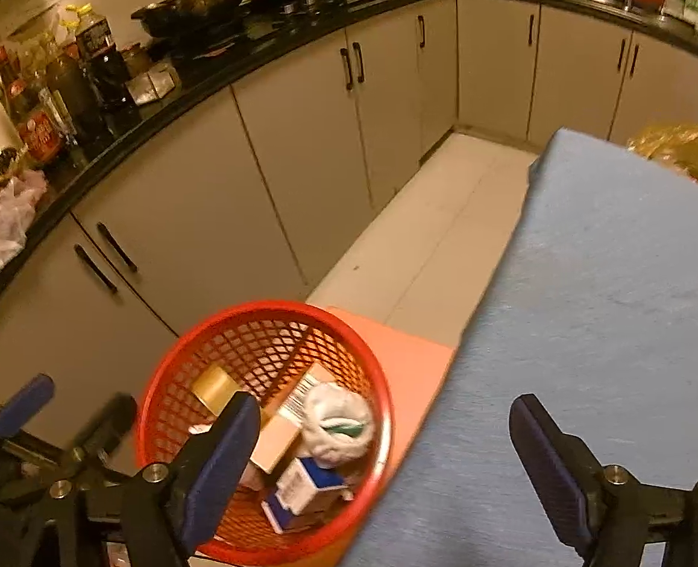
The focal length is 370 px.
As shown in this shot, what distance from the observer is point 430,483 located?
205 millimetres

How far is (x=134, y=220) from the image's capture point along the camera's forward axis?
59.7 cm

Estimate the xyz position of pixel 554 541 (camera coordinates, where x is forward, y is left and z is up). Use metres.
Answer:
(0.163, -0.126, -0.164)

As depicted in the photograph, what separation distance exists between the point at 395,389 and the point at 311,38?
2.589 ft

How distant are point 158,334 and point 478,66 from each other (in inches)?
61.94

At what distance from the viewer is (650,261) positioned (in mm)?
273

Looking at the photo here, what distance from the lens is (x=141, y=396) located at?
0.744 meters

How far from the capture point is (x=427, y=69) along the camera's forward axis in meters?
1.227

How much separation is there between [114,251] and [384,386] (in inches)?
22.98

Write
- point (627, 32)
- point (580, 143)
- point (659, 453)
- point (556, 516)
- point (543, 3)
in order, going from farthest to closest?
point (543, 3) → point (627, 32) → point (580, 143) → point (659, 453) → point (556, 516)

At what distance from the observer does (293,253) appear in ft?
3.493

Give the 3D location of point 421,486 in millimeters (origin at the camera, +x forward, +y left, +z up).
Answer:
(205, -44, -128)

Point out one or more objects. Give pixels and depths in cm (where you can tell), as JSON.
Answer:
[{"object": "white cloth wad", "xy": [334, 420], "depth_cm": 27.1}, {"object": "red mesh basket", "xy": [175, 357]}, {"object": "blue table", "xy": [663, 333], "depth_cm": 22.9}]

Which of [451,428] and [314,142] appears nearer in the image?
[451,428]

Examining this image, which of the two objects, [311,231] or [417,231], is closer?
[311,231]

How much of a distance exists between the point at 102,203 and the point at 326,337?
0.503 meters

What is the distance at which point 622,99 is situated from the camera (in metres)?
1.032

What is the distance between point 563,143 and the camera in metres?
0.397
